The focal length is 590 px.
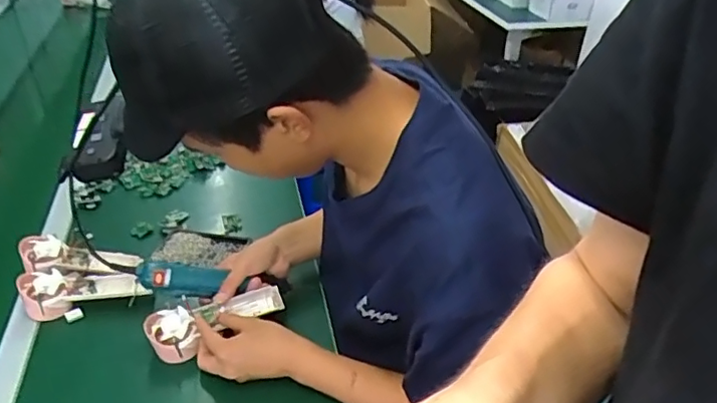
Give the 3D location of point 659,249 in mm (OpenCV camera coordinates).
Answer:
(142, 22, 280)

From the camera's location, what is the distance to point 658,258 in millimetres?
280

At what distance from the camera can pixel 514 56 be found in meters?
2.336

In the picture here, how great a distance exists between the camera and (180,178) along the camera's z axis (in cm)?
117.0

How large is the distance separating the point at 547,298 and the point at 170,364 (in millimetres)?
566

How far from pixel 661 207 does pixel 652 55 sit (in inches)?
2.70

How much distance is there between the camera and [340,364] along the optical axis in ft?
2.347

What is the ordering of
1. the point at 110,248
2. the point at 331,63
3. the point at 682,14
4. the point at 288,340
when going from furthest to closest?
the point at 110,248 > the point at 288,340 > the point at 331,63 > the point at 682,14

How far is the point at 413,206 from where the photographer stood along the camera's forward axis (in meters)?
0.578

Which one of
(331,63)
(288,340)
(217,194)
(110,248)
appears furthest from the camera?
(217,194)

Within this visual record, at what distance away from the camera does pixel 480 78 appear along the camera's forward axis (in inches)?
86.04

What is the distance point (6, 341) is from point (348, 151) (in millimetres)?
583

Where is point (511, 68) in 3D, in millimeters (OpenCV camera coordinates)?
(579, -503, 2244)

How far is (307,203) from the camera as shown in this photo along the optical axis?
1.222 metres

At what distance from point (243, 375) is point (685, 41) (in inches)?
24.18

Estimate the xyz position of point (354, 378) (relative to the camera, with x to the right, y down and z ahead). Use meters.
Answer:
(-0.004, 0.210, 0.704)

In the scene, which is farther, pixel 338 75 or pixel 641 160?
pixel 338 75

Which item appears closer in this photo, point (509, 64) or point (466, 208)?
point (466, 208)

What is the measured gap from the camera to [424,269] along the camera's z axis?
556mm

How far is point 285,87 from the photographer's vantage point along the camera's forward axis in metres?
0.498

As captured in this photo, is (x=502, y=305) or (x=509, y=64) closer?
(x=502, y=305)

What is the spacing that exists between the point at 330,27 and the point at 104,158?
0.248 m

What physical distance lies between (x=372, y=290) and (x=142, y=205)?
592 mm
